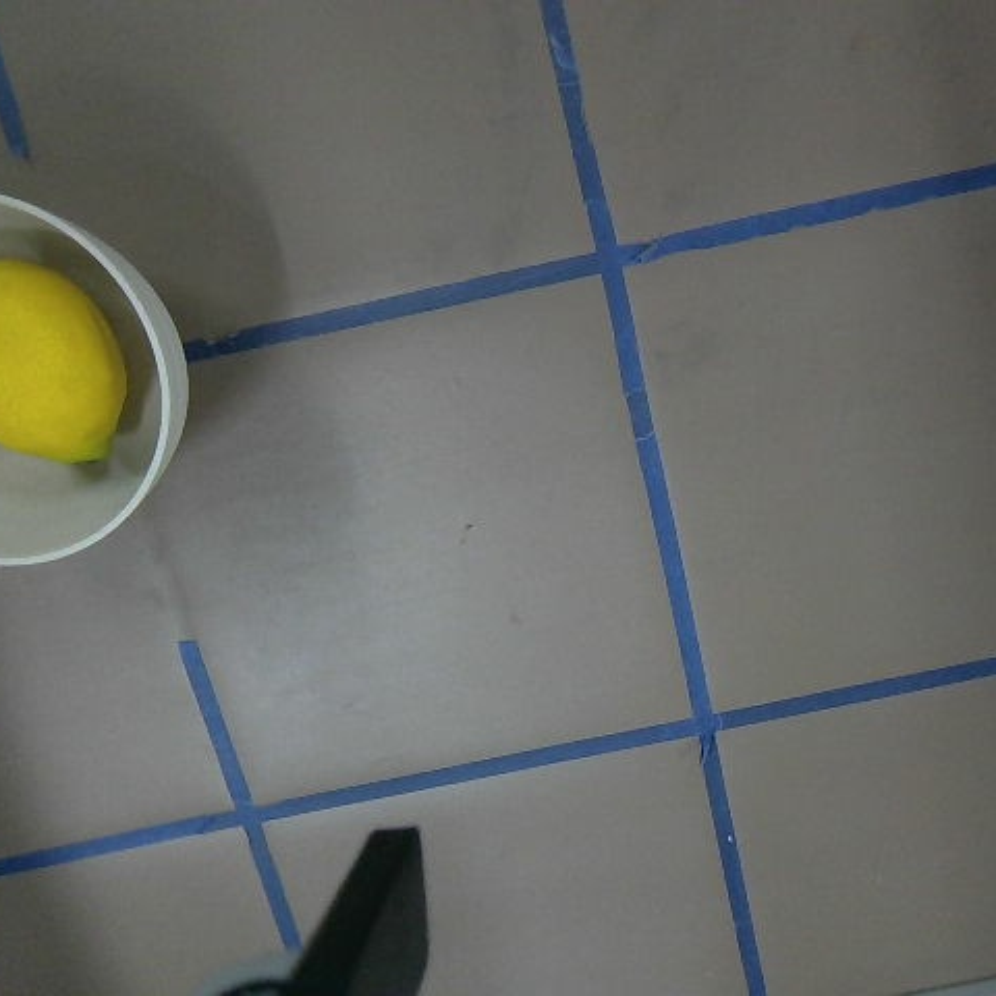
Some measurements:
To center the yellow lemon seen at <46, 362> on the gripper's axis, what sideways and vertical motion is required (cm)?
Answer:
Left: 25.6 cm, up: 8.7 cm
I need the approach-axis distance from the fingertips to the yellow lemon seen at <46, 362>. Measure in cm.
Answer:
24.6 cm
